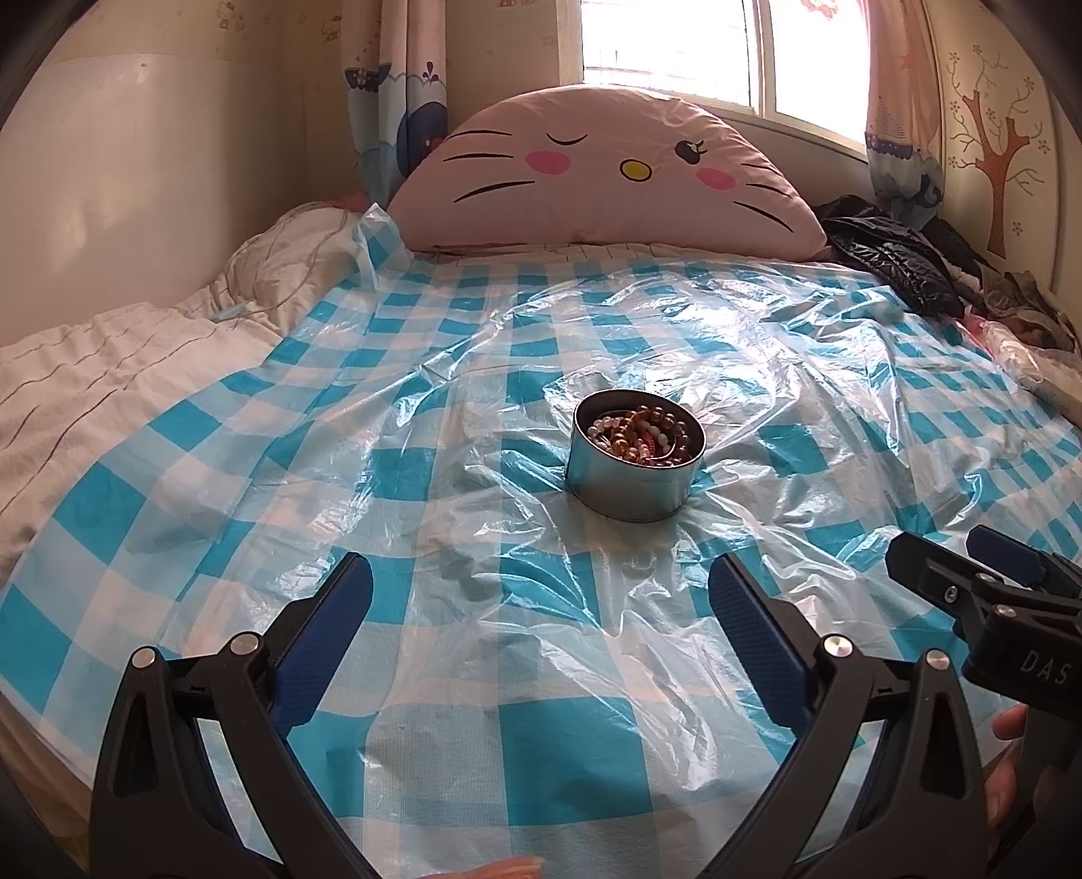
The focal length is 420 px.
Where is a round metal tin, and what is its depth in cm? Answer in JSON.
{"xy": [633, 467], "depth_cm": 25.6}
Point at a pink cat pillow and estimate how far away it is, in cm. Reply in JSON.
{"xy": [602, 183], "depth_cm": 79.0}
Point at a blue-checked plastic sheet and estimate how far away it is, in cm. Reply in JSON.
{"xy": [285, 420], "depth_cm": 31.2}
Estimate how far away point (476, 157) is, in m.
0.76
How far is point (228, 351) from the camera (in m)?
0.36
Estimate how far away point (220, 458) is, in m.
0.24
